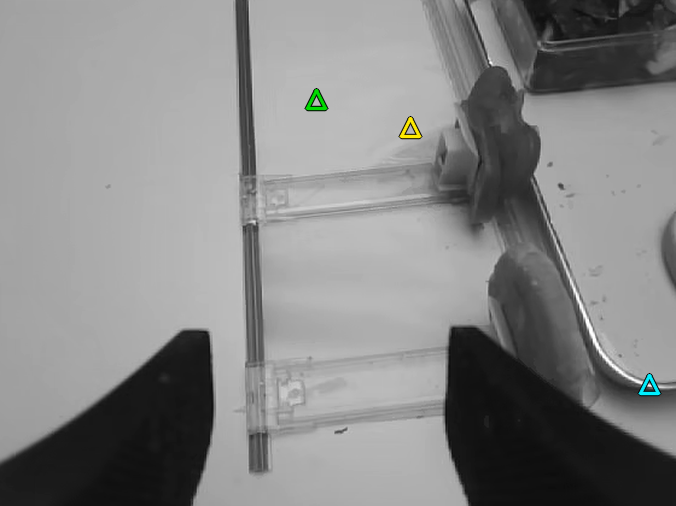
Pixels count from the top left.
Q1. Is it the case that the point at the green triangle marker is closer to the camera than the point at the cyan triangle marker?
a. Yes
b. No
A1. b

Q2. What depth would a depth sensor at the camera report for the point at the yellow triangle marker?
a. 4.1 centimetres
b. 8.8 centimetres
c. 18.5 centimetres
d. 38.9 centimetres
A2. d

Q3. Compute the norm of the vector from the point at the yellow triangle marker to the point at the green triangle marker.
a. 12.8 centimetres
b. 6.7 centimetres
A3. b

